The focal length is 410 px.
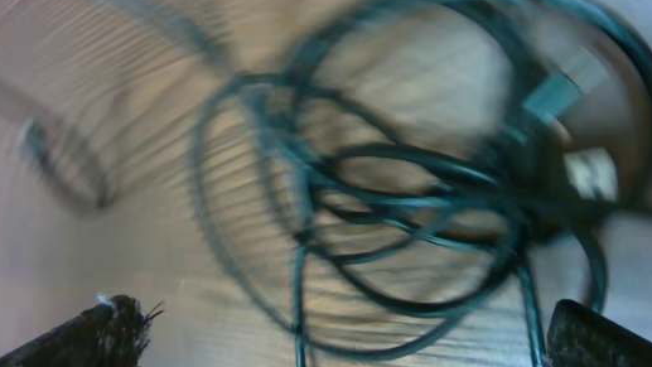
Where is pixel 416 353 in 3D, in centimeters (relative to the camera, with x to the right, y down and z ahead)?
(3.9, 7.2, 17.3)

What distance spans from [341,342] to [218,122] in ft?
0.41

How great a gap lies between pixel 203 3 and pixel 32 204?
10.33 inches

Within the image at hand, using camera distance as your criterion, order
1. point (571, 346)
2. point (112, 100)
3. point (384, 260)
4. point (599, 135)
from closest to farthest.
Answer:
1. point (571, 346)
2. point (599, 135)
3. point (384, 260)
4. point (112, 100)

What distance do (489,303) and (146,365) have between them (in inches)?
9.98

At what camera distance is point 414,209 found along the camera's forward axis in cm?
16.0

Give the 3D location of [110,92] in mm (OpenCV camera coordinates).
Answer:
(-135, -57, 264)

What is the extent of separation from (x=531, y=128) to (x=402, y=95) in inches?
1.89

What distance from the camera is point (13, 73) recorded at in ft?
1.09

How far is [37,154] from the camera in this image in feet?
1.10

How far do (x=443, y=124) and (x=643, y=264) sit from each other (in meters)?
0.08

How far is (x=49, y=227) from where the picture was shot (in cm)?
34.6

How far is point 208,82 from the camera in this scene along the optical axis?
212 millimetres

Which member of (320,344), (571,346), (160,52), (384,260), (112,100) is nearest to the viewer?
(571,346)

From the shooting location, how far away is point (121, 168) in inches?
10.70

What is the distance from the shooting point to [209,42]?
8.15 inches

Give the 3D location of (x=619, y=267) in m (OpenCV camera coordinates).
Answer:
(0.094, 0.027, 0.124)

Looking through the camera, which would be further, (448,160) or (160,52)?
(160,52)

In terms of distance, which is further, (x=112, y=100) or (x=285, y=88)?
(x=112, y=100)

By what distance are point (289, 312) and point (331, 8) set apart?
0.14 meters

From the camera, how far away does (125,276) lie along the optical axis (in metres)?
0.29

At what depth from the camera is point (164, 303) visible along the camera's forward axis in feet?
0.89

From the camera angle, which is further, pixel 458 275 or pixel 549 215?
pixel 458 275
